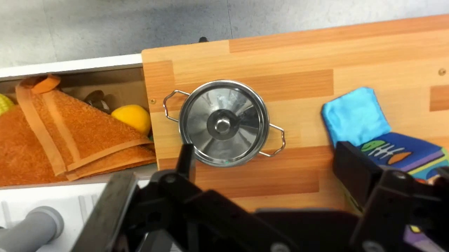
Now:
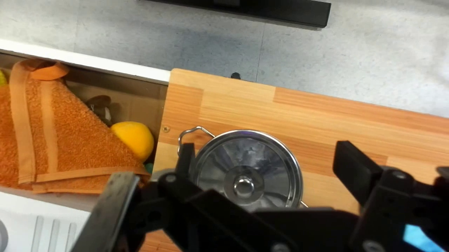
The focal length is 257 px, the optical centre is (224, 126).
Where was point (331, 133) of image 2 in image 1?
[284, 64]
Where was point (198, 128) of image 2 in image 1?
[175, 91]
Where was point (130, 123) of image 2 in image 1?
[125, 107]
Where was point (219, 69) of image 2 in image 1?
[194, 38]
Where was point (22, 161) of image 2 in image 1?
[52, 159]
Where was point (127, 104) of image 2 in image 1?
[118, 92]
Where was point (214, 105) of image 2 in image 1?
[183, 70]
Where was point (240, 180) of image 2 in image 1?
[218, 121]
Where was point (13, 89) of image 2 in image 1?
[23, 105]
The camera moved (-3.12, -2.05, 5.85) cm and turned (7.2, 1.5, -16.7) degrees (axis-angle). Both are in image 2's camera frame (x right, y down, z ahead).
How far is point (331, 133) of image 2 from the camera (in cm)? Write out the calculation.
Match in image 1: (284, 64)
Lens distortion: small
Corrected for the turn = (284, 64) rotated by (-7.2, -1.5, 16.7) degrees = (286, 115)
Parallax in x = 286 - 331 = -45 px
Pixels from centre = 286 - 224 = 62 px
Depth = (focal length × move right - pixels from centre × move ahead) / parallax = (257 × (-3.12) - 62 × 5.85) / (-45) = (-801.84 - 362.7) / (-45) = -1164.54 / (-45) = 25.9 cm
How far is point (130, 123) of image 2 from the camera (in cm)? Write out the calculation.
Match in image 1: (125, 107)
Lens distortion: small
Corrected for the turn = (125, 107) rotated by (-7.2, -1.5, 16.7) degrees = (123, 110)
Parallax in y = 110 - 123 = -13 px
Pixels from centre = 110 - 126 = -16 px
Depth = (focal length × move down - pixels from centre × move ahead) / parallax = (257 × (-2.05) - (-16) × 5.85) / (-13) = (-526.85 - (-93.6)) / (-13) = -433.25 / (-13) = 33.3 cm
